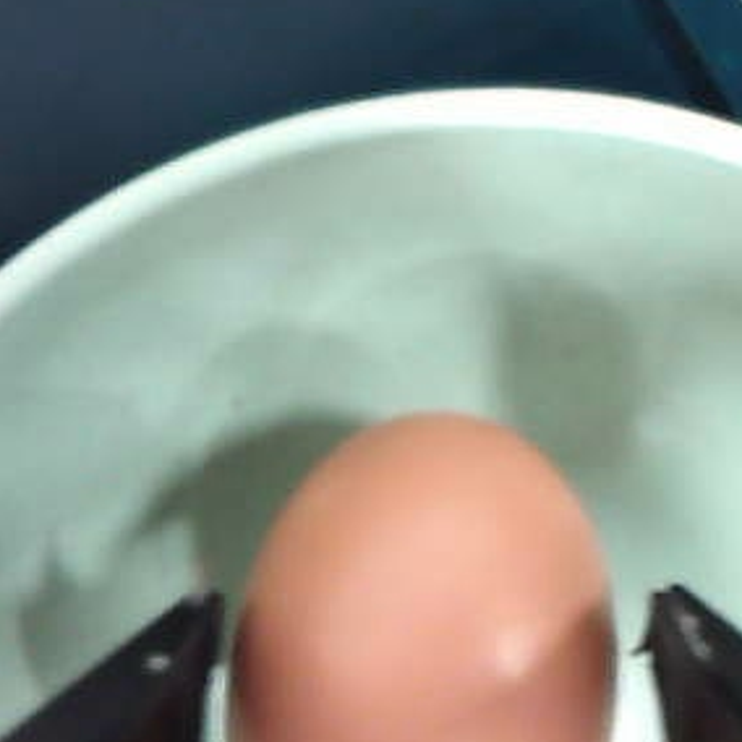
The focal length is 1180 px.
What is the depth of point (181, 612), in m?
0.12
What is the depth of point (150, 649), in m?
0.11
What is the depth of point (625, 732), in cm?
16.0
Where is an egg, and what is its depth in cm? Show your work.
Pixel: (421, 688)
Opposite edges: (230, 681), (613, 701)
Size in the image = √((613 − 230)² + (701 − 681)²) = 384 px
True size ≈ 3.8 cm
Depth = focal length × true size ÷ size in the image = 1180 × 3.8 ÷ 384 = 11.7 cm
